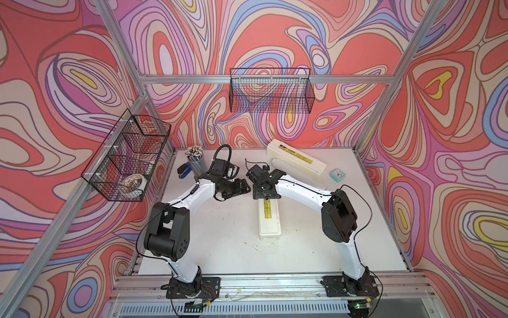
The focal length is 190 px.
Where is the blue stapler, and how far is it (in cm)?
(183, 169), 106.4 cm
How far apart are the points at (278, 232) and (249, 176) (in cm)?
26.6
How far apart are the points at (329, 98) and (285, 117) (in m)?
0.246
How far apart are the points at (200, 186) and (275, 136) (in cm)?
70.8
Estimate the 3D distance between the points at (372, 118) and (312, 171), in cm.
45.9
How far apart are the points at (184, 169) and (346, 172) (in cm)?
90.9
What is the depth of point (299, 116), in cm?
110.0
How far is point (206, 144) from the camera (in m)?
1.236
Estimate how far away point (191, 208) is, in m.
0.523
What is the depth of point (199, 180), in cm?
64.1
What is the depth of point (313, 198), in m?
0.560
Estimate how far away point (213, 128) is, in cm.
114.7
